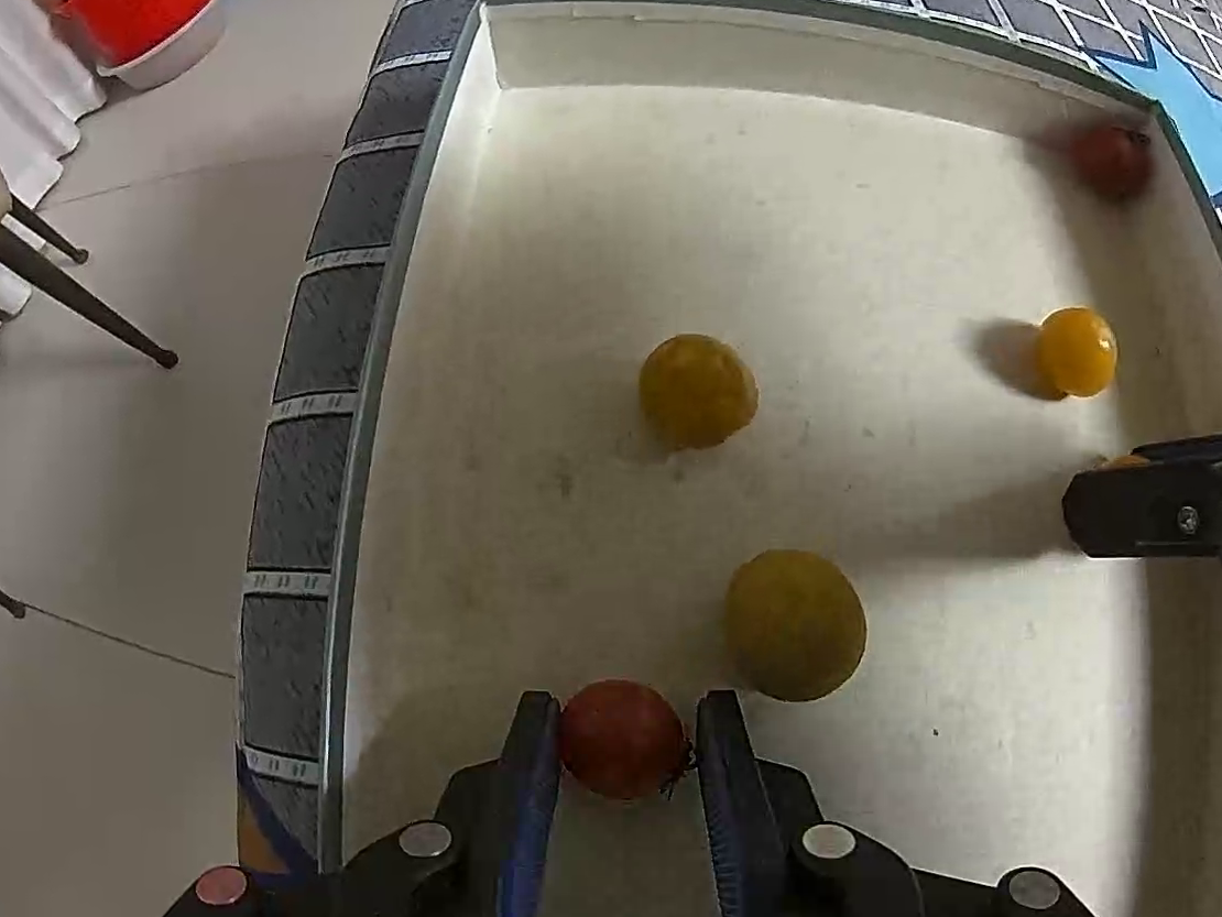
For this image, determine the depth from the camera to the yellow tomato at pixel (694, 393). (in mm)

126 millimetres.

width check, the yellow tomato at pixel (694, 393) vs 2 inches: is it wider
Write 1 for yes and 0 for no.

0

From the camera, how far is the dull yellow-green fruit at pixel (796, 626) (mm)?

114 millimetres.

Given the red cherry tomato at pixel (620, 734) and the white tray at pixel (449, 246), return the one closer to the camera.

The red cherry tomato.

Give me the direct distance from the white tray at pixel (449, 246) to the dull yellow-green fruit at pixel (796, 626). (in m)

0.109 metres.

